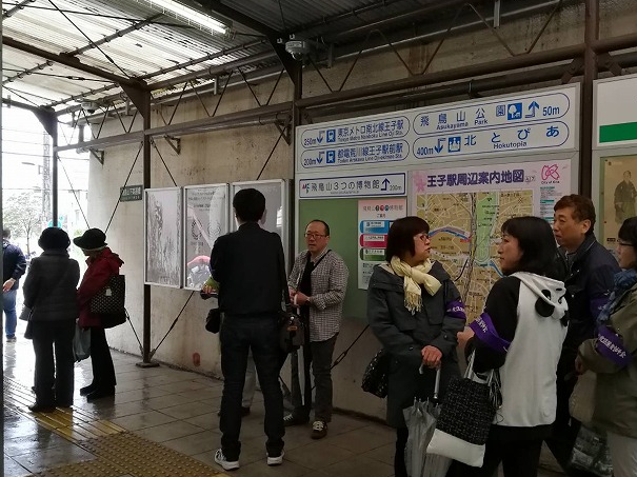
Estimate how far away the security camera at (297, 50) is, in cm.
499.6
